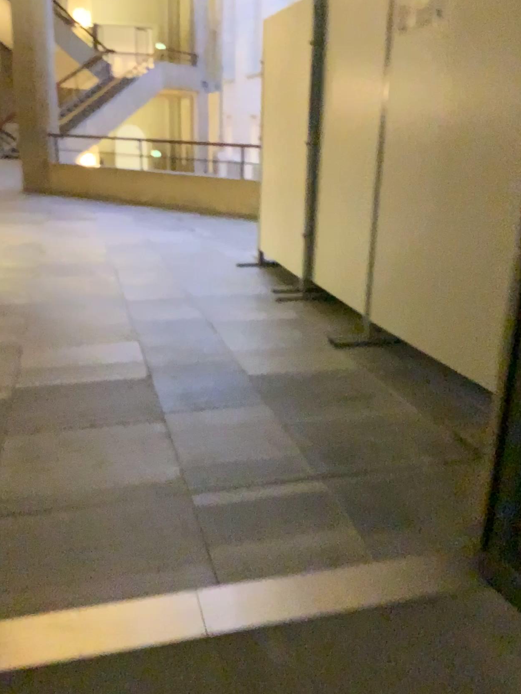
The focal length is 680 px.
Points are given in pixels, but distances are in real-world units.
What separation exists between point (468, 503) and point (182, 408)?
4.03 feet

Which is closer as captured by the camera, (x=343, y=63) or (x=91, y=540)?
(x=91, y=540)

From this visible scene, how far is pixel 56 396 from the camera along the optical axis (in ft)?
9.66

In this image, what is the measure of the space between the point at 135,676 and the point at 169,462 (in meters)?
0.97

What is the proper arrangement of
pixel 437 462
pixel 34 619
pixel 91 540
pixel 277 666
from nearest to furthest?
pixel 277 666
pixel 34 619
pixel 91 540
pixel 437 462

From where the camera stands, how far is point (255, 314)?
426 cm

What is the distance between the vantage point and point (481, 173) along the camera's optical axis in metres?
2.67

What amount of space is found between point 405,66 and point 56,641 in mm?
2823

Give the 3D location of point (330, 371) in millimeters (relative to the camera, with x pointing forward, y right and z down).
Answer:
(3328, 345, 120)

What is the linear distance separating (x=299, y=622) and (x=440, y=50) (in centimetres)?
242

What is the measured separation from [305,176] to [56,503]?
124 inches

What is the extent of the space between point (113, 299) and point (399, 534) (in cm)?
302

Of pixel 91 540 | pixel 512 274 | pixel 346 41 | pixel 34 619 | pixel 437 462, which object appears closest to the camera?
pixel 34 619

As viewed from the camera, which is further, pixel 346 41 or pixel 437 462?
pixel 346 41

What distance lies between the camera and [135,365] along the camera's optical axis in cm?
334

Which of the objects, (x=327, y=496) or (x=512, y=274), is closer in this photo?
(x=512, y=274)

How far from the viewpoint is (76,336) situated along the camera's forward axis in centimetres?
374

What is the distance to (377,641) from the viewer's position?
5.16 ft

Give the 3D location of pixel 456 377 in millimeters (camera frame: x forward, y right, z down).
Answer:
(3116, 907, 142)

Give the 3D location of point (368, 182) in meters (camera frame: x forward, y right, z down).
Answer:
(3.67, 0.59, -0.90)

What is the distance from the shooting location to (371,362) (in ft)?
11.5

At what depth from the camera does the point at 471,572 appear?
1.82m

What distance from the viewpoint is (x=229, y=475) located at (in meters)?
2.31
